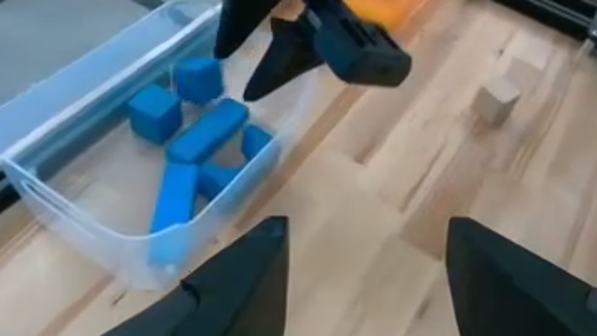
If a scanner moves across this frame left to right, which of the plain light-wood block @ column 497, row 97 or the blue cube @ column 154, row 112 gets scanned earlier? the blue cube
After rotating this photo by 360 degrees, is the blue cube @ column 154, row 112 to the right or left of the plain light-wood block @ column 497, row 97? left
